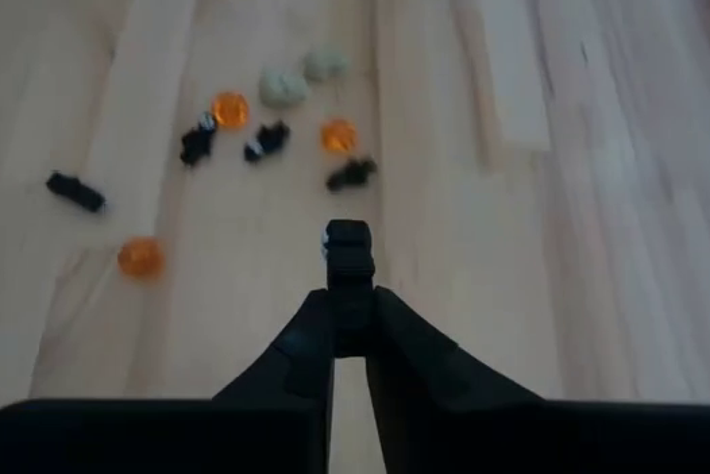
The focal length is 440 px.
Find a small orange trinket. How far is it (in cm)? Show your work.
Position in the image: (231, 110)
Edge pixels: (212, 110), (247, 110)
Apparent size = 247 - 212 = 35 px
True size: about 2.3 cm
Distance from the camera = focal length * true size / apparent size = 440 * 2.3 / 35 = 28.9 cm
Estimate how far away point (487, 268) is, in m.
0.283
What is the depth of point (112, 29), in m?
0.299
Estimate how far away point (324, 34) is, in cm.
32.9
